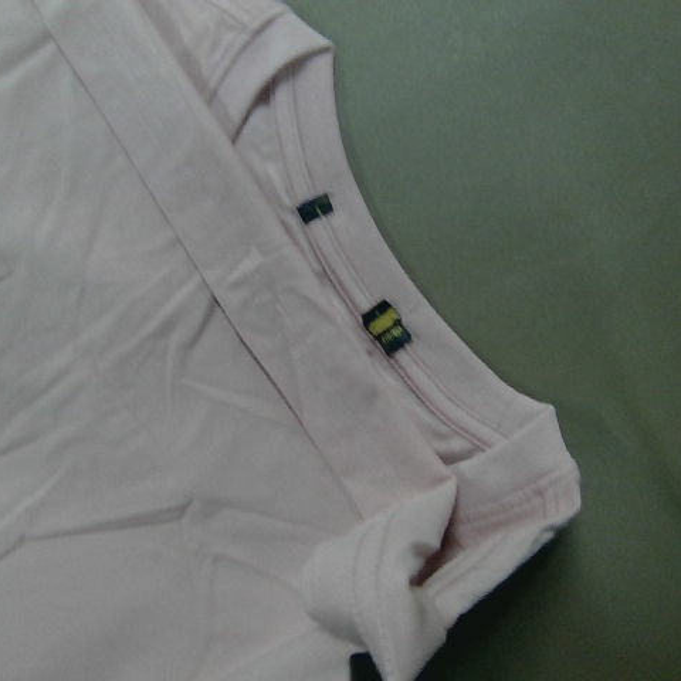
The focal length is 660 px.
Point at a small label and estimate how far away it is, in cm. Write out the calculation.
Location: (380, 319)
Edges: (373, 308), (401, 346)
Size in pixels = sqrt((401 - 373)^2 + (346 - 308)^2) = 47 px
Actual size ≈ 1.7 cm
Depth = focal length * actual size / size in pixels = 660 * 1.7 / 47 = 23.9 cm
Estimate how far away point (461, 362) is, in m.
0.23
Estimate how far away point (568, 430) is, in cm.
22.9
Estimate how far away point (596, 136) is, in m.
0.23
